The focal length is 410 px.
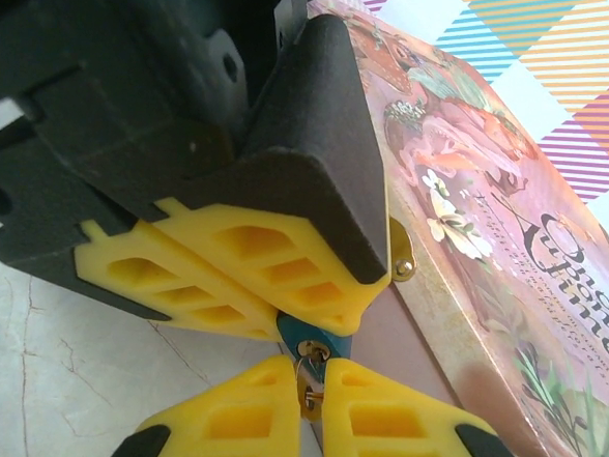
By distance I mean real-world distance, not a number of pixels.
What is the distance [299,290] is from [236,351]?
0.10 meters

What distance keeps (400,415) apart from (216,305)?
0.04 meters

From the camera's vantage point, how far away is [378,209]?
7.3 centimetres

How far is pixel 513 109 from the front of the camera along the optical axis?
1.542 ft

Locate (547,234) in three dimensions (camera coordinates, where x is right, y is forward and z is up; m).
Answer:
(0.104, 0.173, -0.003)

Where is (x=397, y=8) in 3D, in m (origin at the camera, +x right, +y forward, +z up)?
(0.120, 0.520, 0.283)

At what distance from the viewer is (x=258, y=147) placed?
0.05 m

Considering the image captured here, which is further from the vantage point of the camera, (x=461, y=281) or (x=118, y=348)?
(x=118, y=348)

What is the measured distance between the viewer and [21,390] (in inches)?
4.56

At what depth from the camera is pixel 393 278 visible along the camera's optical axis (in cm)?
11.2

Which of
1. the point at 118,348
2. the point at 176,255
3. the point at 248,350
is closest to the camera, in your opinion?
the point at 176,255

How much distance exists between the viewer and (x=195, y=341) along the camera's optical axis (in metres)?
0.15

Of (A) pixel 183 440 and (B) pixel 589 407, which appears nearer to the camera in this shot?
(A) pixel 183 440

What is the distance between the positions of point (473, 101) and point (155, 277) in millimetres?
205

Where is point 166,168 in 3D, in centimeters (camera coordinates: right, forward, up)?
(-1.6, 4.7, 0.7)

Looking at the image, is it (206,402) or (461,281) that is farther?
(461,281)

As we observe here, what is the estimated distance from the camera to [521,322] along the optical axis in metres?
0.12

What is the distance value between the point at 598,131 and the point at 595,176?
4.9 cm

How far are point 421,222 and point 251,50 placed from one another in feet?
0.25

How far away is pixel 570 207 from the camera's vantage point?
215 millimetres

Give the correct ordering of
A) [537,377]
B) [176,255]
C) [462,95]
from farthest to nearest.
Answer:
[462,95], [537,377], [176,255]

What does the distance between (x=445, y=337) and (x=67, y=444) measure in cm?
11.1

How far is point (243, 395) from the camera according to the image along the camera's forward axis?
0.244ft
